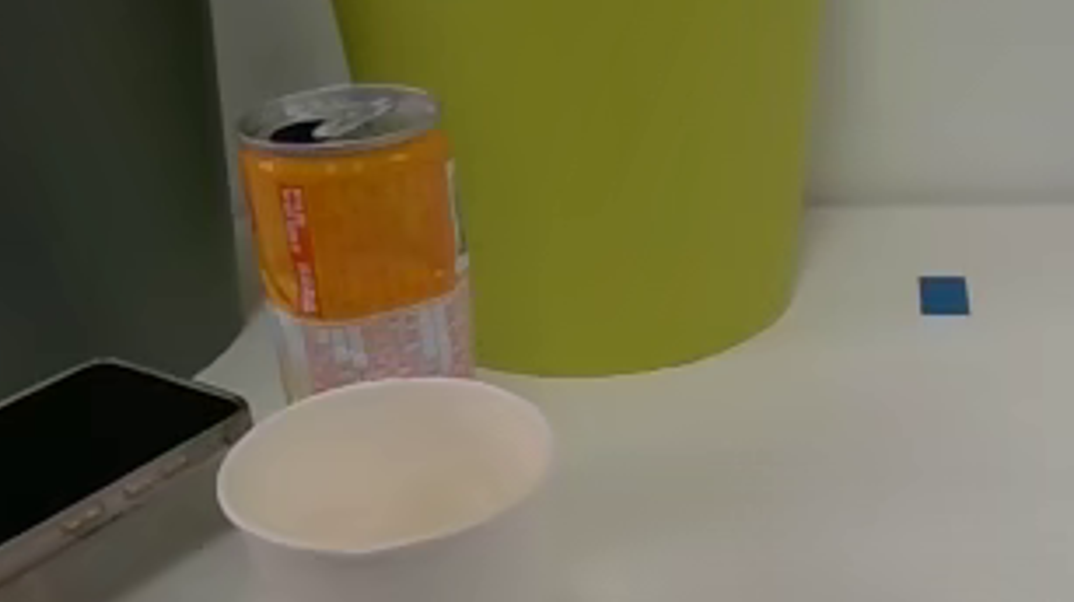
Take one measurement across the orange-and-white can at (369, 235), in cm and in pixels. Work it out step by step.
Real size: about 5.0 cm
Edges: (256, 252), (457, 223)
Size in the image = sqrt((457 - 256)^2 + (252 - 223)^2) = 203 px
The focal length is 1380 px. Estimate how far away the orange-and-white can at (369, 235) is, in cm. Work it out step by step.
Depth = focal length * real size / size in the image = 1380 * 5.0 / 203 = 34.0 cm
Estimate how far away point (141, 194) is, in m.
0.473
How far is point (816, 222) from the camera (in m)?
0.620
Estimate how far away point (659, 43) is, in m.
0.436
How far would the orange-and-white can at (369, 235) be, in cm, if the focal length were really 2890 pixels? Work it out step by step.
Depth = focal length * real size / size in the image = 2890 * 5.0 / 203 = 71.2 cm
